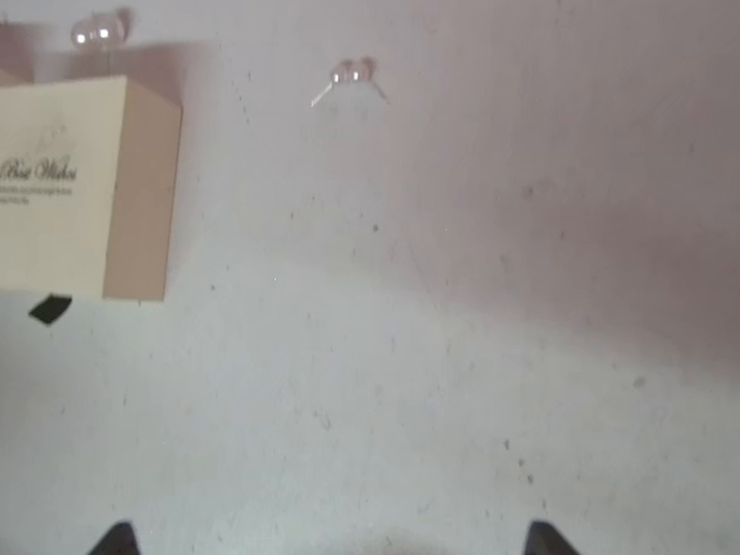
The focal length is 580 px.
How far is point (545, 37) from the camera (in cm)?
19.9
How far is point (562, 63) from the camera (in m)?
0.196
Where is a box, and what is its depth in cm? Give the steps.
Position in the image: (66, 215)
Opposite edges: (57, 293), (78, 81)
Span in the image = √((78 − 57)² + (293 − 81)²) = 213 px
True span ≈ 7.7 cm
Distance from the camera = focal length × true span ÷ span in the image = 580 × 7.7 ÷ 213 = 21.0 cm
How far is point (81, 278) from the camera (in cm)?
21.4
